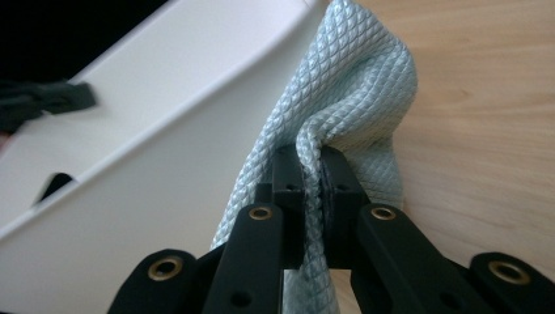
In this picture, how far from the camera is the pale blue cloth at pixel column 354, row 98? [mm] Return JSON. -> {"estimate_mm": 98}
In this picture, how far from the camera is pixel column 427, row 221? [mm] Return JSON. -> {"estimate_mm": 176}
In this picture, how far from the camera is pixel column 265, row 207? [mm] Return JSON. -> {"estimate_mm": 74}
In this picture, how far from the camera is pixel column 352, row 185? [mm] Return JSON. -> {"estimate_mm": 78}
